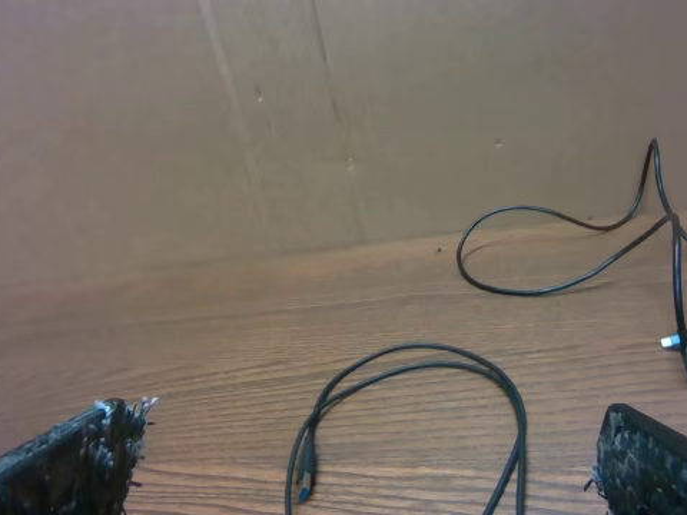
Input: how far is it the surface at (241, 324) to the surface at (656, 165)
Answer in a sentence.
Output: The segment joining the surface at (241, 324) and the surface at (656, 165) has a length of 0.52 meters.
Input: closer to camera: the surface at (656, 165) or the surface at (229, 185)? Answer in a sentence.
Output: For the surface at (656, 165) versus the surface at (229, 185), closer to the camera is the surface at (656, 165).
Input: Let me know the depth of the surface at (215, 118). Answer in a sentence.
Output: The range from the camera to the surface at (215, 118) is 0.64 meters.
